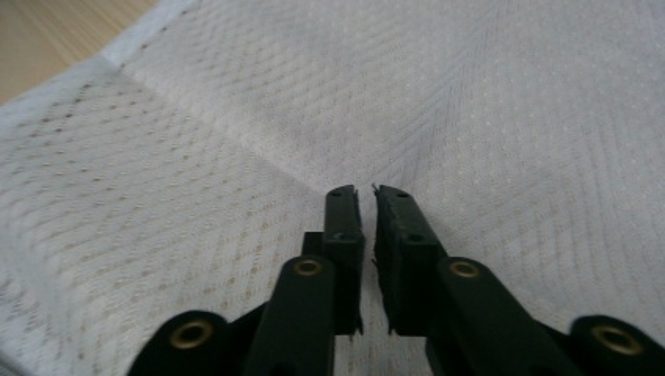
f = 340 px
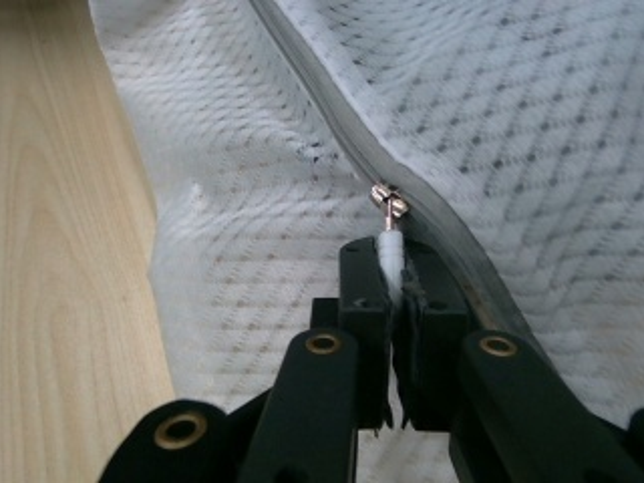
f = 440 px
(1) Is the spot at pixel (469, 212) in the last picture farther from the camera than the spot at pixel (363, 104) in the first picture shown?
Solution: No
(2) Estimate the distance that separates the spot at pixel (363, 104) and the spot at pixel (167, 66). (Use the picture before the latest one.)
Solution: About 9.1 cm
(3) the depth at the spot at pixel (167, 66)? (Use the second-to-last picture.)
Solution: About 15.4 cm
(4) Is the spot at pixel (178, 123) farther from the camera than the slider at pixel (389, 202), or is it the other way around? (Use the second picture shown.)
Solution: The spot at pixel (178, 123)
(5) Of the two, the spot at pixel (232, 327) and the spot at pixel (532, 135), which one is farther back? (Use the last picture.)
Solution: The spot at pixel (232, 327)
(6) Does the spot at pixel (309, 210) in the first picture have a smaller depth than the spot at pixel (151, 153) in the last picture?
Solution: Yes
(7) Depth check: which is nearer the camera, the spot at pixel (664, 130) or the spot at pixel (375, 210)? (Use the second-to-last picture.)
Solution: The spot at pixel (375, 210)
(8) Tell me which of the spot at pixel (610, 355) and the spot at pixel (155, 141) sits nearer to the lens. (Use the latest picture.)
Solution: The spot at pixel (610, 355)
